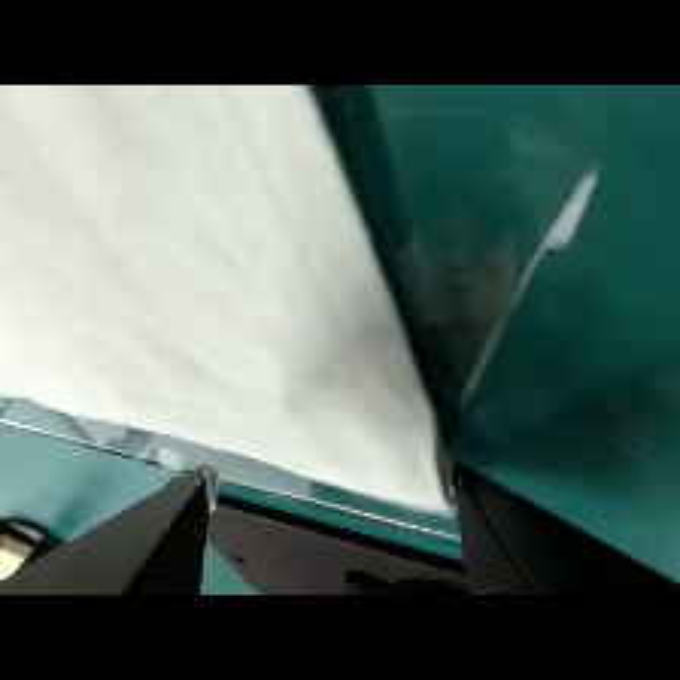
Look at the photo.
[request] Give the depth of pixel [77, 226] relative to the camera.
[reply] Approximately 16.1 cm.
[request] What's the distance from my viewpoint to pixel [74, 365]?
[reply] Estimated at 22.2 cm.
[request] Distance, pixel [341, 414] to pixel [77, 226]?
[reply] Roughly 8.0 cm in a straight line.
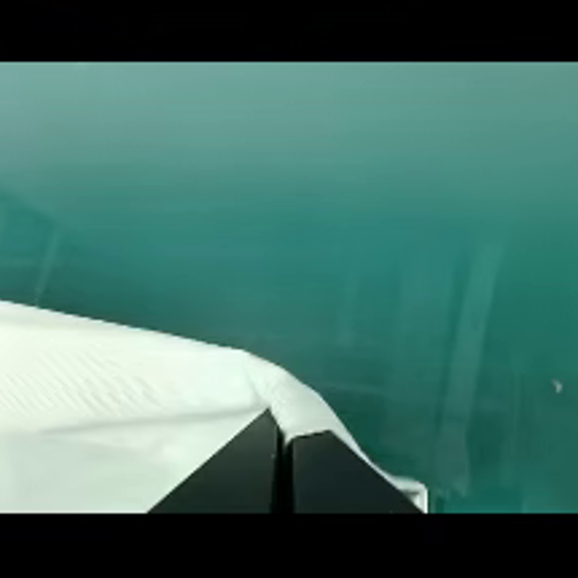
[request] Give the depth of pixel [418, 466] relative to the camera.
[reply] Approximately 30.9 cm.
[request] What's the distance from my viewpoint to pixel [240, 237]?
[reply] Estimated at 38.3 cm.
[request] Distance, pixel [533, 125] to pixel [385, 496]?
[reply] Roughly 30.1 cm in a straight line.
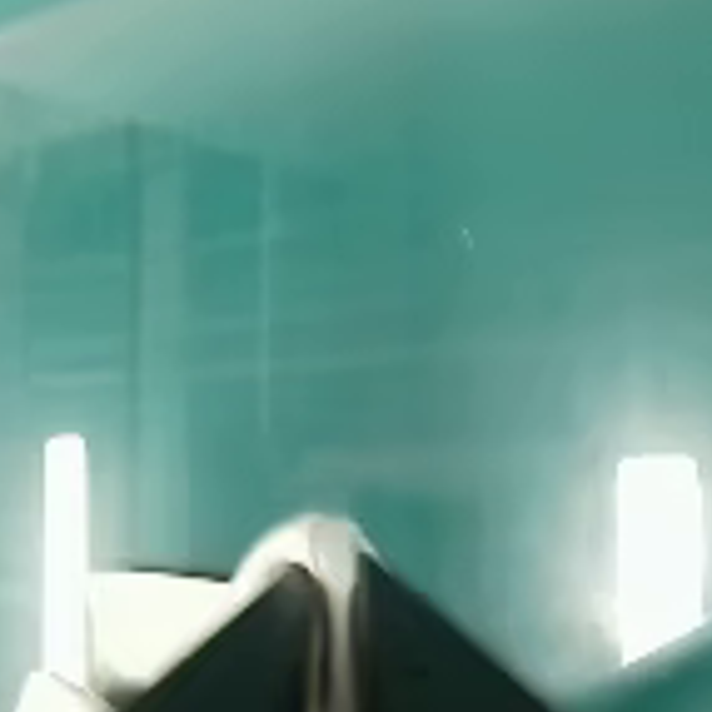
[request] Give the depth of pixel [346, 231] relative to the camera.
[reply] Approximately 45.2 cm.
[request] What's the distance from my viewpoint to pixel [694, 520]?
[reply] Estimated at 36.3 cm.
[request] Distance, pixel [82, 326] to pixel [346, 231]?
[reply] Roughly 15.5 cm in a straight line.
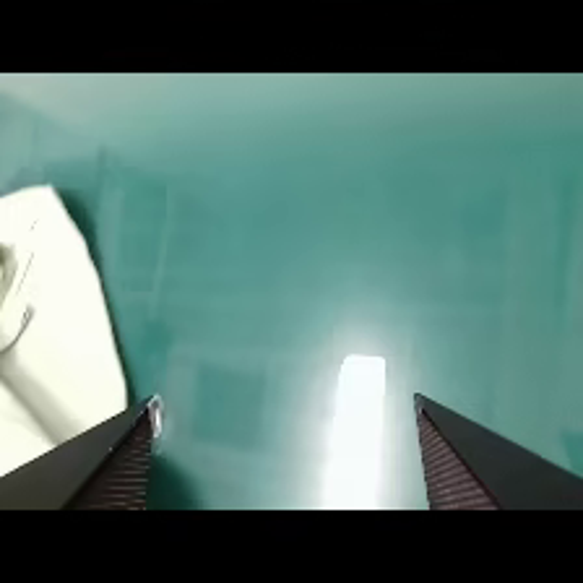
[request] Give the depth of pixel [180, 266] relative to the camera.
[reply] Approximately 46.5 cm.
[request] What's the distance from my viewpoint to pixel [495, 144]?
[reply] Estimated at 36.7 cm.
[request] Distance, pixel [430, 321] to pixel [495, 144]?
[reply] Roughly 11.6 cm in a straight line.
